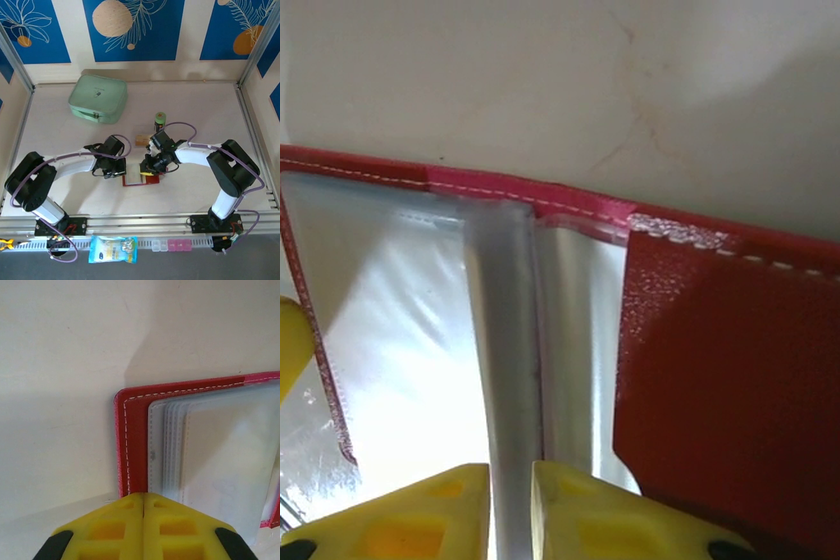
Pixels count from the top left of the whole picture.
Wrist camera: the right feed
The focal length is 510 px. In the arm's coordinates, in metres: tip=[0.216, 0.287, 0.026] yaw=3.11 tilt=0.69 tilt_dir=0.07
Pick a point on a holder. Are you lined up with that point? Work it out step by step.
Holder: pixel (763, 372)
Where the gripper would land if lowered vertically: (519, 479)
Error right in the picture: about 0.033 m
Error up in the picture: about 0.038 m
Picture right, in the arm's axes = (cos(yaw), sin(yaw)) = (cos(3.11), sin(3.11)) = (-1.000, 0.032)
Picture up, in the arm's axes = (-sin(yaw), cos(yaw)) = (-0.032, -1.000)
Move = error right * picture right + error up * picture up = 0.033 * (-1.000, 0.032) + 0.038 * (-0.032, -1.000) = (-0.034, -0.037) m
Goal = tip + move = (0.216, 0.287) + (-0.034, -0.037) = (0.182, 0.250) m
Distance to move = sqrt((-0.034)^2 + (-0.037)^2) = 0.050 m
Lined up (within 0.02 m)? 0.050 >= 0.02, so no
